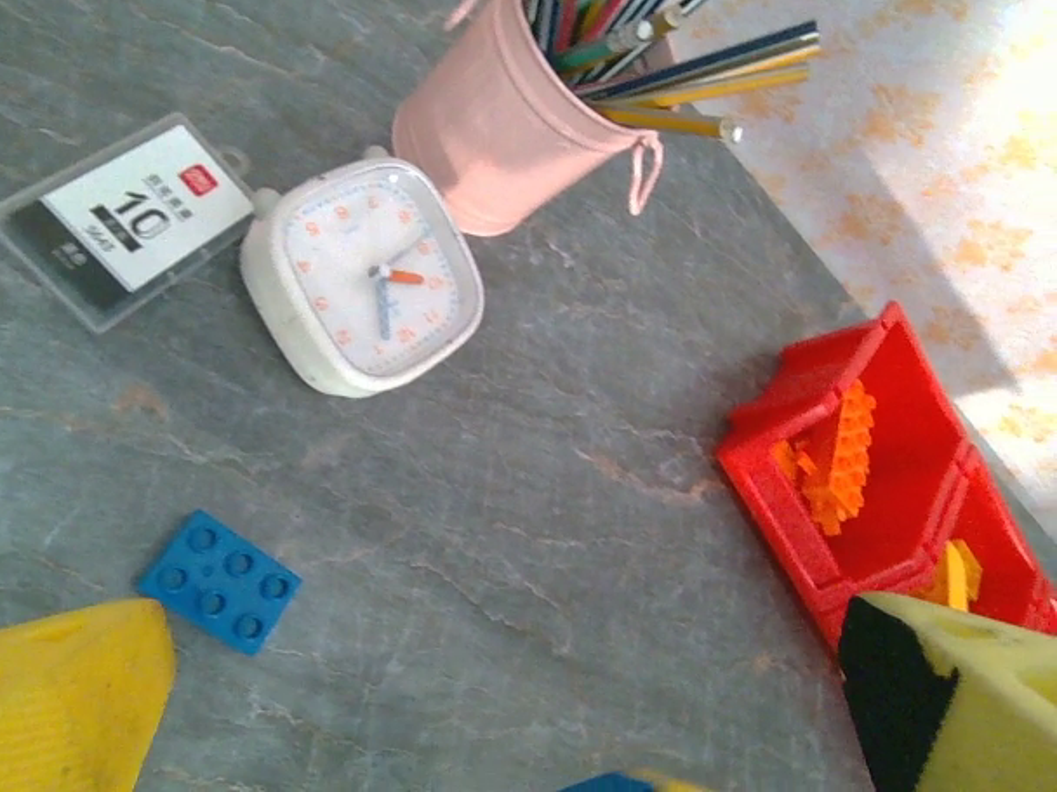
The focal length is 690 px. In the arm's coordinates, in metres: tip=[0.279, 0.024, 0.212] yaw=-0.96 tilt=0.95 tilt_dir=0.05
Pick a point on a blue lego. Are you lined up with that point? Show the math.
Blue lego: at (209, 575)
Where the gripper would land if it went straight down: (191, 609)
Gap right in the picture ≈ 0.005 m
Gap up in the picture ≈ 0.011 m
Picture right, in the arm's axes = (cos(yaw), sin(yaw)) = (cos(-0.96), sin(-0.96)) = (0.574, -0.819)
Picture up, in the arm's axes = (-sin(yaw), cos(yaw)) = (0.819, 0.574)
Move = gap right * picture right + gap up * picture up = 0.005 * (0.574, -0.819) + 0.011 * (0.819, 0.574) = (0.012, 0.002) m
New position = tip + move = (0.279, 0.024) + (0.012, 0.002) = (0.291, 0.026) m
Distance to move = sqrt(0.012^2 + 0.002^2) = 0.012 m
Lined up (within 0.02 m)? 0.012 < 0.02, so yes
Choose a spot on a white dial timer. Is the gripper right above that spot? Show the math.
White dial timer: at (358, 271)
Where the gripper would land if it went straight down: (191, 609)
Gap right in the picture ≈ 0.049 m
Gap up in the picture ≈ 0.136 m
Picture right, in the arm's axes = (cos(yaw), sin(yaw)) = (cos(-0.96), sin(-0.96)) = (0.574, -0.819)
Picture up, in the arm's axes = (-sin(yaw), cos(yaw)) = (0.819, 0.574)
Move = gap right * picture right + gap up * picture up = 0.049 * (0.574, -0.819) + 0.136 * (0.819, 0.574) = (0.140, 0.038) m
New position = tip + move = (0.279, 0.024) + (0.140, 0.038) = (0.419, 0.062) m
Distance to move = sqrt(0.140^2 + 0.038^2) = 0.145 m
Lined up (within 0.02 m)? 0.145 >= 0.02, so no
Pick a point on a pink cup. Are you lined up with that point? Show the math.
Pink cup: at (494, 127)
Where the gripper would land if it went straight down: (191, 609)
Gap right in the picture ≈ 0.091 m
Gap up in the picture ≈ 0.202 m
Picture right, in the arm's axes = (cos(yaw), sin(yaw)) = (cos(-0.96), sin(-0.96)) = (0.574, -0.819)
Picture up, in the arm's axes = (-sin(yaw), cos(yaw)) = (0.819, 0.574)
Move = gap right * picture right + gap up * picture up = 0.091 * (0.574, -0.819) + 0.202 * (0.819, 0.574) = (0.218, 0.041) m
New position = tip + move = (0.279, 0.024) + (0.218, 0.041) = (0.497, 0.065) m
Distance to move = sqrt(0.218^2 + 0.041^2) = 0.222 m
Lined up (within 0.02 m)? 0.222 >= 0.02, so no
